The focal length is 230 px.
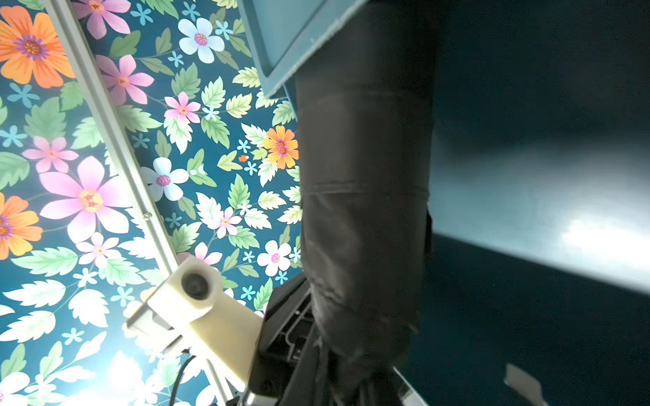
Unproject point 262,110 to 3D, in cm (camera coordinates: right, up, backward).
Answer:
(-15.1, 21.2, -57.5)

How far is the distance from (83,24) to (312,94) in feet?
2.005

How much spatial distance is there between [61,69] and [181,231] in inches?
12.76

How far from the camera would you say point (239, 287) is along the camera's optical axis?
58.7 centimetres

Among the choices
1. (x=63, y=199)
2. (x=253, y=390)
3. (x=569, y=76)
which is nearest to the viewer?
(x=569, y=76)

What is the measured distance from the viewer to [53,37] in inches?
15.99

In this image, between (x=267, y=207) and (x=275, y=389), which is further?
(x=267, y=207)

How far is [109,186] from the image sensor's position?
460 mm

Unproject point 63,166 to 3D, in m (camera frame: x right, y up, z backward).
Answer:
(-0.464, 0.060, -0.430)

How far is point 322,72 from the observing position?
0.220ft

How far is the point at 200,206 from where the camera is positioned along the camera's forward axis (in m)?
0.535

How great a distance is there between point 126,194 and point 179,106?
194 mm

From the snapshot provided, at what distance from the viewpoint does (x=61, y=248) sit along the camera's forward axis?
437 mm

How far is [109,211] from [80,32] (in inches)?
11.27

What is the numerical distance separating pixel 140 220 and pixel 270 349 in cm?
45.1

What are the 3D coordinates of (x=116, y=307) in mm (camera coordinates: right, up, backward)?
(-413, -192, -480)

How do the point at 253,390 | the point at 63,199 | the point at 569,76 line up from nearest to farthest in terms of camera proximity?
the point at 569,76 → the point at 253,390 → the point at 63,199

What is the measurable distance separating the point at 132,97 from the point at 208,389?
619 mm

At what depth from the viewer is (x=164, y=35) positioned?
47.7 cm

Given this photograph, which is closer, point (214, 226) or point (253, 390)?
point (253, 390)

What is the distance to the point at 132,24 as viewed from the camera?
45.3 centimetres

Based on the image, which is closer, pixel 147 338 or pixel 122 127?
pixel 147 338

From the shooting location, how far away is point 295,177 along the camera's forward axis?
0.627 m
